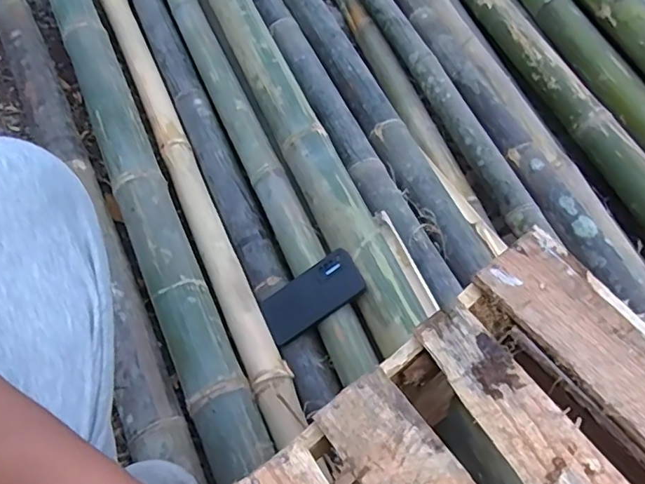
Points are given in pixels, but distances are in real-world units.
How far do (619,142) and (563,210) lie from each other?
0.741ft

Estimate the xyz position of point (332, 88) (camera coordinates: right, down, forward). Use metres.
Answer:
(0.020, -0.296, 1.047)

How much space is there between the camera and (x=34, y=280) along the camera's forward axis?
1.138ft

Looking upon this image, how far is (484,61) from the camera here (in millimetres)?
1200

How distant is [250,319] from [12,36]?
2.656ft

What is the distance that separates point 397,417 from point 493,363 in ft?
0.241

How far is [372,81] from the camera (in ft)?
3.465

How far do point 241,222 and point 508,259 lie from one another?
57.1 centimetres

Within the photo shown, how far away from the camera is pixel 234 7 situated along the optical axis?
43.20 inches

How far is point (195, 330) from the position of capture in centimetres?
74.4

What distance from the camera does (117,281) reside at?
0.788 m

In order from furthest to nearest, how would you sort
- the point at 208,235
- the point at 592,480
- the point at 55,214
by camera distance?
the point at 208,235, the point at 55,214, the point at 592,480

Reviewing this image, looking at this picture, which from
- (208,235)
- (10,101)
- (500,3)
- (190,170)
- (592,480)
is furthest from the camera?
(500,3)

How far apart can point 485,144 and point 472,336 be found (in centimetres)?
73.7

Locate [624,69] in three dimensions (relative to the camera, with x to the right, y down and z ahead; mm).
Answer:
(639, -364, 1137)

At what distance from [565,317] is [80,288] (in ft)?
1.097

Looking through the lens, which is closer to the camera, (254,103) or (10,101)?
(254,103)

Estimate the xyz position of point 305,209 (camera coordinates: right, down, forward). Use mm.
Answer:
(-28, -53, 882)

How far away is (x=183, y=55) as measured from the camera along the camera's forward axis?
1.105 metres

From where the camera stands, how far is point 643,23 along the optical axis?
3.658ft

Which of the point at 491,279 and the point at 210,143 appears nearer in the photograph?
the point at 491,279

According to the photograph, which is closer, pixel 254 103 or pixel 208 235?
pixel 208 235

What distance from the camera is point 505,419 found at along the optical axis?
1.129ft
